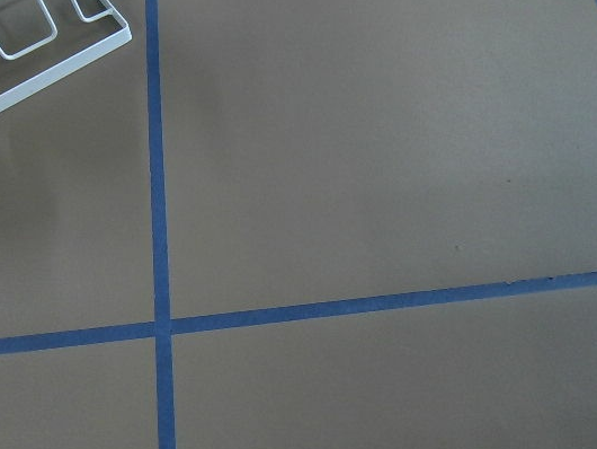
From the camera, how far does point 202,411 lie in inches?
12.46

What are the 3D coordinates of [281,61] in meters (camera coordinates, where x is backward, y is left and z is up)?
(-0.424, 0.014, 0.132)

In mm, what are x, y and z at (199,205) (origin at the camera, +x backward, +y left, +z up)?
(-369, 70, 13)

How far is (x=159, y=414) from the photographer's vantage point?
1.029ft

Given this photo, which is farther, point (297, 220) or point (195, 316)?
point (297, 220)

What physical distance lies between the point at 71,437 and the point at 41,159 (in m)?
0.192

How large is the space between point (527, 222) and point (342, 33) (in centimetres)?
21.3

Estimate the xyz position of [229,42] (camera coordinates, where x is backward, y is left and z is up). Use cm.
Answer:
(-42.8, 5.7, 14.9)

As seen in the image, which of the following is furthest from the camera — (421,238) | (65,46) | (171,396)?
(65,46)

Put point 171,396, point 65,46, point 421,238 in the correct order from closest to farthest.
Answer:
point 171,396
point 421,238
point 65,46

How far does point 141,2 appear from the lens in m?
0.437

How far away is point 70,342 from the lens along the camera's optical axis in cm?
32.6

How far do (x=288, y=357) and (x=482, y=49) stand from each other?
304 mm

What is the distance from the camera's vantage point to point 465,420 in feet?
1.072

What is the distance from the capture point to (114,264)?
34.7 cm

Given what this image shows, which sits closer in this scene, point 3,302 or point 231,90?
point 3,302

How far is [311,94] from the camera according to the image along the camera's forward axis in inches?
16.30

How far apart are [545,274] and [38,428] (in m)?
0.342

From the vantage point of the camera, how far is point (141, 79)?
1.334ft

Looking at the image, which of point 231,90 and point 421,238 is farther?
point 231,90

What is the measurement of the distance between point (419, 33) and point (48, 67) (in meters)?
0.302

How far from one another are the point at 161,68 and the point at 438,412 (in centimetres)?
32.1

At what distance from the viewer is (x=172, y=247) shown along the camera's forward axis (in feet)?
1.166
